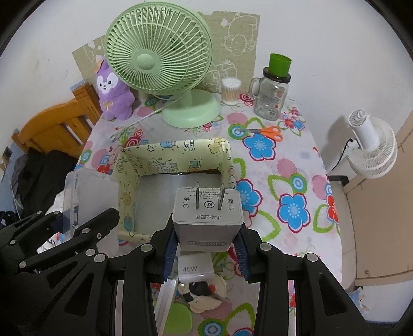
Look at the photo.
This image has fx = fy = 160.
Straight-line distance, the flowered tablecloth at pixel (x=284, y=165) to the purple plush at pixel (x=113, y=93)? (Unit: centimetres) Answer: 50.9 cm or so.
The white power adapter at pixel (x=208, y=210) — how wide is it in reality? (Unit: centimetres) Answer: Around 3.9 cm, I'd say.
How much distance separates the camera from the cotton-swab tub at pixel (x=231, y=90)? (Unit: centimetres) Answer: Maybe 40.0 cm.
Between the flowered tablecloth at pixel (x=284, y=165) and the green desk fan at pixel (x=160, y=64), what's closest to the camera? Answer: The green desk fan, it seems.
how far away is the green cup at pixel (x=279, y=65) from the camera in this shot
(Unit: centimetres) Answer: The camera is 26.8 cm from the green cup at pixel (x=279, y=65).
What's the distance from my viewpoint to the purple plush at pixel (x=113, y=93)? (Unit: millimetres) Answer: It's roughly 370 mm from the lens.
